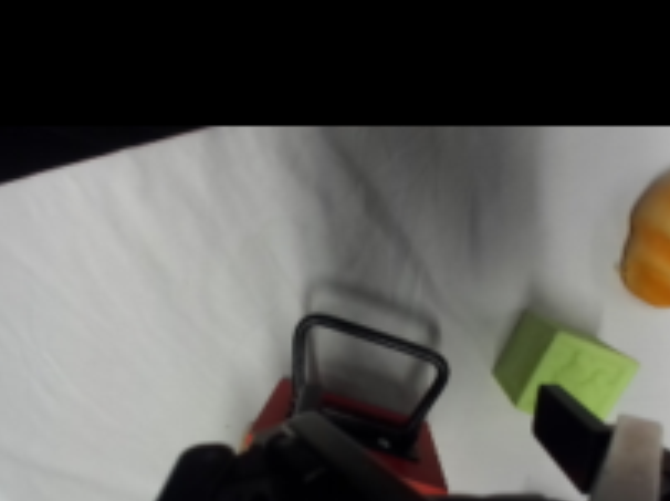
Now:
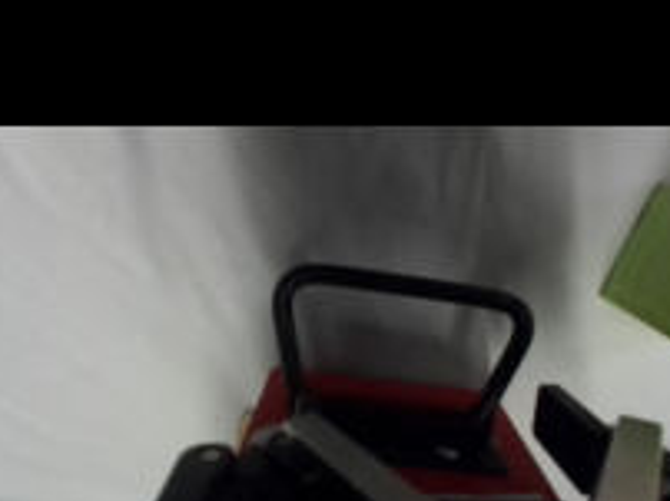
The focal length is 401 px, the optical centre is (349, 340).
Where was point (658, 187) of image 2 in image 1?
[525, 312]
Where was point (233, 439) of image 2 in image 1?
[236, 442]
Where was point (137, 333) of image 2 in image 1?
[185, 360]
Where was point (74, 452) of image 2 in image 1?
[121, 439]
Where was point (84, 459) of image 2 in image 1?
[126, 444]
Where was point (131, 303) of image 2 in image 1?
[185, 340]
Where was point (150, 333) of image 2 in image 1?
[194, 361]
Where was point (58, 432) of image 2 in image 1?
[113, 422]
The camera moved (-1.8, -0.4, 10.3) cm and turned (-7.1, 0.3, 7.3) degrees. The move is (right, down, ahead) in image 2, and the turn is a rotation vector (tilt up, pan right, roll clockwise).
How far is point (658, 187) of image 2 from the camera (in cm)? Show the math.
Match in image 1: (525, 312)
Lens distortion: small
Corrected for the turn = (525, 312) rotated by (7.1, -0.3, -7.3) degrees = (518, 239)
Shift in x = 518 - 658 = -140 px
Pixels from centre = 518 - 349 = 169 px
Depth = (focal length × move right - pixels from centre × move ahead) / shift = (401 × (-1.8) - 169 × 10.3) / (-140) = (-721.8 - 1740.7) / (-140) = -2462.5 / (-140) = 17.6 cm
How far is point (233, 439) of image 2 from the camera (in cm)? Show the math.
Match in image 1: (236, 442)
Lens distortion: small
Corrected for the turn = (236, 442) rotated by (7.1, -0.3, -7.3) degrees = (247, 404)
Shift in y = 404 - 439 = -35 px
Pixels from centre = 404 - 340 = 64 px
Depth = (focal length × move down - pixels from centre × move ahead) / shift = (401 × (-0.4) - 64 × 10.3) / (-35) = (-160.4 - 659.2) / (-35) = -819.6 / (-35) = 23.4 cm
